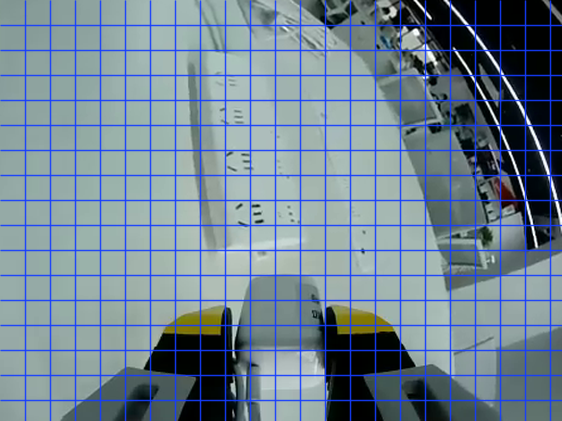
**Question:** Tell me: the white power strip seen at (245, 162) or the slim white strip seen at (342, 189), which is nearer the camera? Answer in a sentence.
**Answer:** Between the white power strip seen at (245, 162) and the slim white strip seen at (342, 189), the one more in the foreground is the white power strip.

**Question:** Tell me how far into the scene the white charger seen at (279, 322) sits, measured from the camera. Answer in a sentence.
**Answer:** The z-distance from the camera to the white charger seen at (279, 322) is 3.9 inches.

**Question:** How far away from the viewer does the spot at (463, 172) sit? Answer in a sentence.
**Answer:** The depth of the spot at (463, 172) is 34.2 inches.

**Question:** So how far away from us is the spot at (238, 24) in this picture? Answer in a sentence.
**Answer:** The spot at (238, 24) lies at roughly 13.3 inches from the camera.

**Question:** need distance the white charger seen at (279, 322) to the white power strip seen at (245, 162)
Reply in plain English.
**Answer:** Straight-line distance, the white charger seen at (279, 322) to the white power strip seen at (245, 162): 5.6 inches.

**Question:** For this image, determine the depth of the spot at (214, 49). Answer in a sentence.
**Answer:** Looking through the camera, the spot at (214, 49) is about 11.0 inches away.

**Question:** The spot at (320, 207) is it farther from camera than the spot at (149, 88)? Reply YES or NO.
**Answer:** YES.

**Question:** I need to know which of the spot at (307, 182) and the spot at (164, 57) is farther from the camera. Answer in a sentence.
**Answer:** Given the spot at (307, 182) and the spot at (164, 57), the farther one from the lens is the spot at (307, 182).

